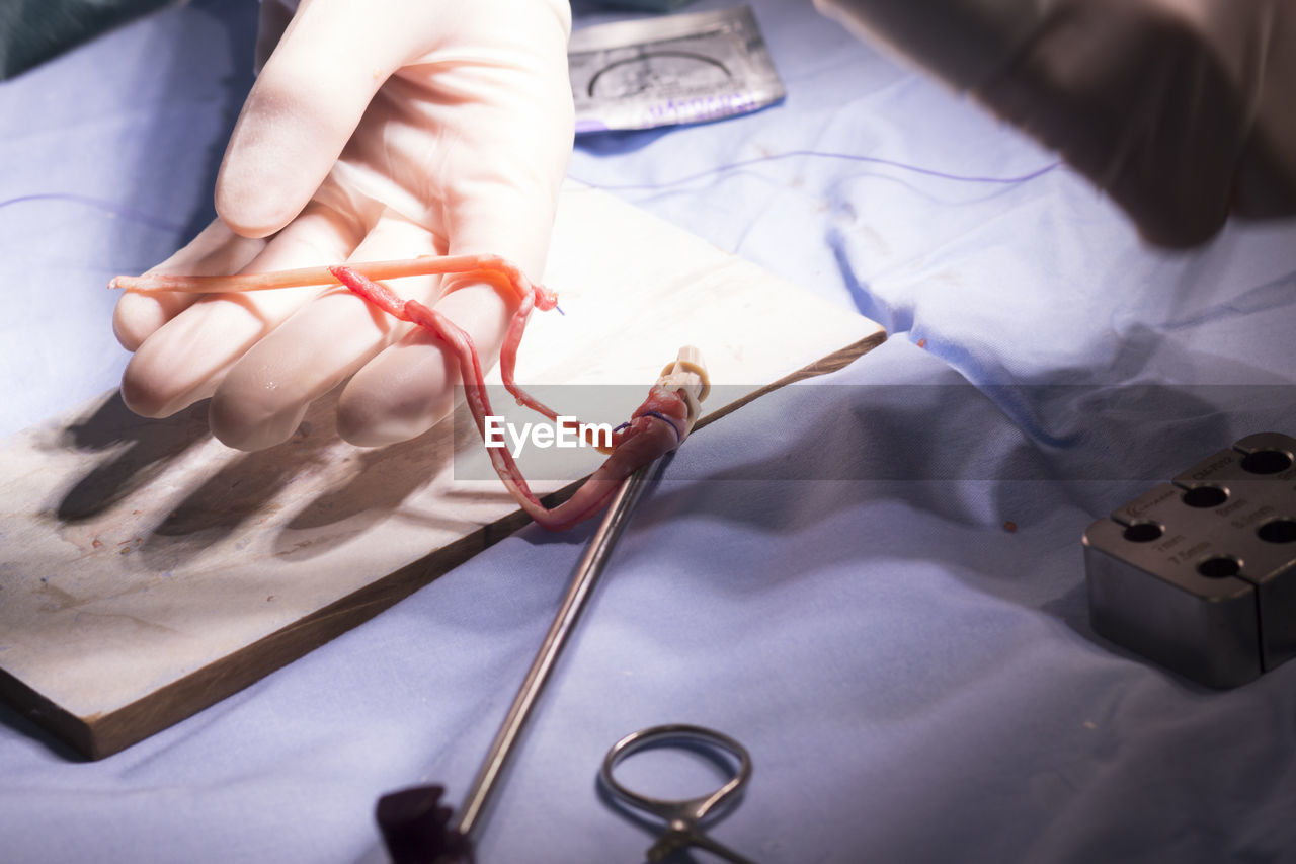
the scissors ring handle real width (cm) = 2.2
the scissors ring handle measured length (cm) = 3.4
